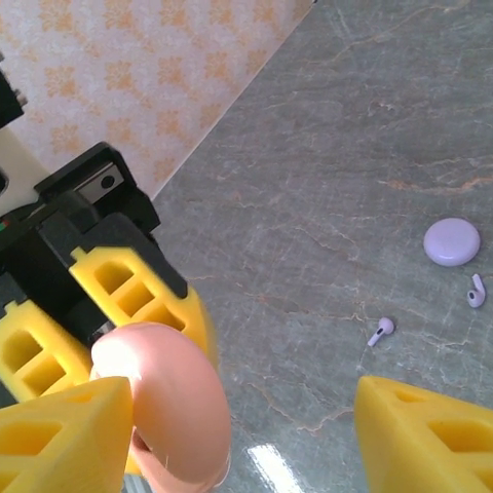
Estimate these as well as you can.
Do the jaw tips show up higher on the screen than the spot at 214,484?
yes
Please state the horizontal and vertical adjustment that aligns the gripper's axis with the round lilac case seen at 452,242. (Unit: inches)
7.9 inches right, 3.7 inches down
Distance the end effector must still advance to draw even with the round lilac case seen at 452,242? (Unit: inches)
10.8 inches
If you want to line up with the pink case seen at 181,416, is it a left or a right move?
left
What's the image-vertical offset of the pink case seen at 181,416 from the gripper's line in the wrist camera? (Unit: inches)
0.3 inches down
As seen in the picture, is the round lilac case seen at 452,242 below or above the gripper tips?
above
